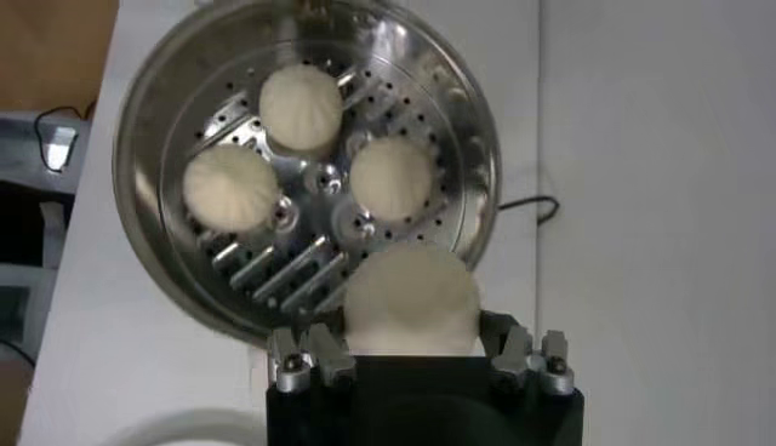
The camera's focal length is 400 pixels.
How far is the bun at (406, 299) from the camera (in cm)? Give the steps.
Physical span ≈ 7.8 cm
Edge pixels: (344, 299), (479, 299)
Span in the image = 479 - 344 = 135 px
Distance from the camera = focal length · physical span / span in the image = 400 · 7.8 / 135 = 23.1 cm
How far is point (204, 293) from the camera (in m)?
0.335
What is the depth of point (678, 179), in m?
0.361
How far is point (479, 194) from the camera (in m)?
0.349
